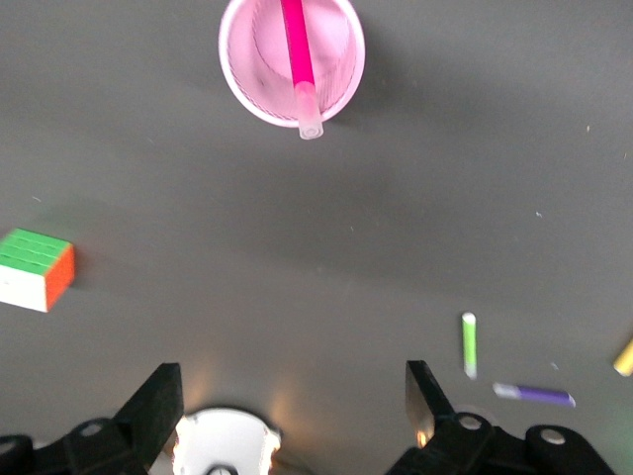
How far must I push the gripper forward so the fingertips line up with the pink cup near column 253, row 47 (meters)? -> Approx. 0.152 meters.
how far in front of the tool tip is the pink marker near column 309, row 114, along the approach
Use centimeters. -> The pink marker near column 309, row 114 is 8.3 centimeters ahead.
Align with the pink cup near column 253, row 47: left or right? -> Left!
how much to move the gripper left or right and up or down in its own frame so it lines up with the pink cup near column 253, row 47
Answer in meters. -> It's 0.042 meters left and 0.202 meters up in the gripper's frame.
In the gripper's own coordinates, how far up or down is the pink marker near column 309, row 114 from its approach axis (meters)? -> The gripper should go 0.134 meters up.
